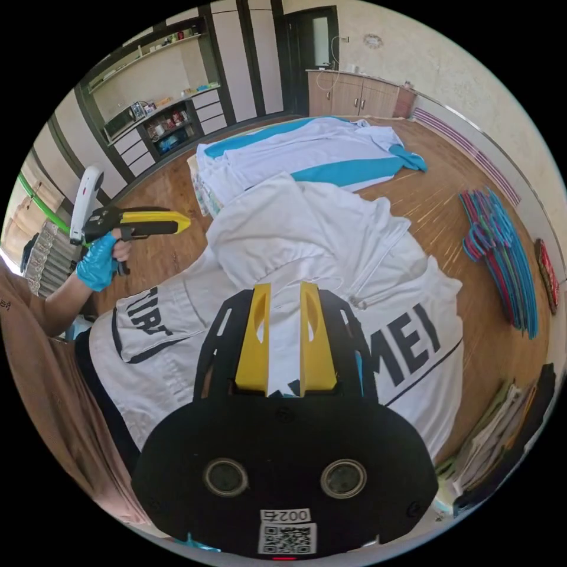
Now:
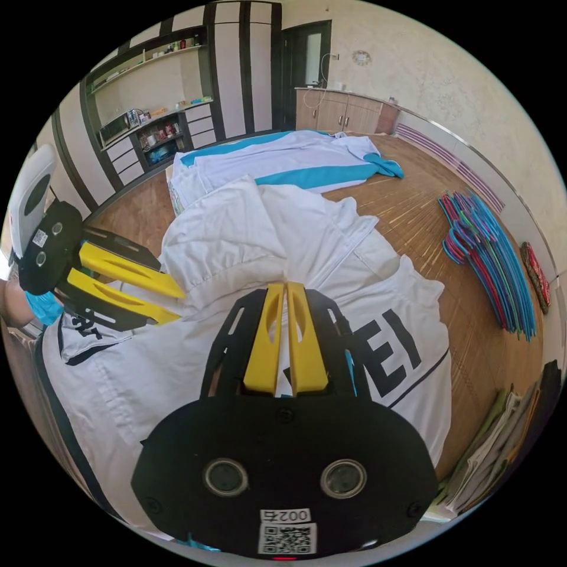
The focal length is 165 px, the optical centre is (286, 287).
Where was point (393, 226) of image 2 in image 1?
[421, 225]
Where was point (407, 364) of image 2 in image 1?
[430, 348]
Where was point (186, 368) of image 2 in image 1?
hidden
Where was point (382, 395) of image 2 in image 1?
[410, 373]
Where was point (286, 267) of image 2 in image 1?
[337, 265]
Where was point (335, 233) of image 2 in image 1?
[374, 234]
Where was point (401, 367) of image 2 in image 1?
[426, 350]
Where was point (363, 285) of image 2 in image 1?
[398, 282]
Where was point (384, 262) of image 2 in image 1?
[415, 262]
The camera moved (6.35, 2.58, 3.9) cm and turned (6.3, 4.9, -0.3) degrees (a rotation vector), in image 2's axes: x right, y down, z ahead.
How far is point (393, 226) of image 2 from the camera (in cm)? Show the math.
Same point in image 1: (421, 225)
Lens distortion: too large to triangulate
Estimated depth: about 33.2 cm
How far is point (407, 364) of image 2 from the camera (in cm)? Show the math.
Same point in image 1: (430, 348)
Lens distortion: too large to triangulate
Estimated depth: about 18.6 cm
